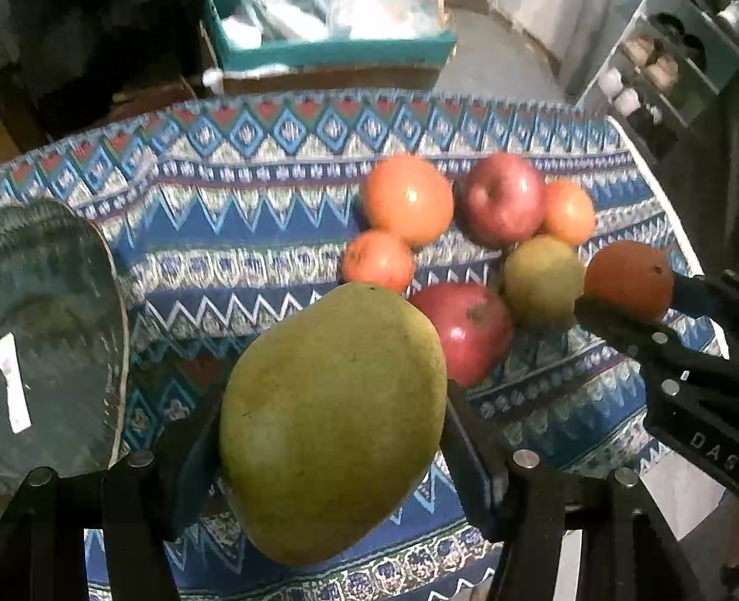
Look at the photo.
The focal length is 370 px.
> Point to a patterned tablecloth, then give the depth in metres. Return JSON.
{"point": [243, 195], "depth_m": 0.252}
> At which pixel can you see a big green mango, and how far away, in metres? Return JSON.
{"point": [328, 455], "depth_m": 0.076}
> Check whether the distance from the camera to the spot at (175, 502) is below 0.1 m. Return JSON.
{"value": true}
> Where in the image do you see a teal box, and how far from the camera (in metres)? Return JSON.
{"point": [334, 44], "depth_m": 0.398}
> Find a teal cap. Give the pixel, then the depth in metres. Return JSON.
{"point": null, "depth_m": null}
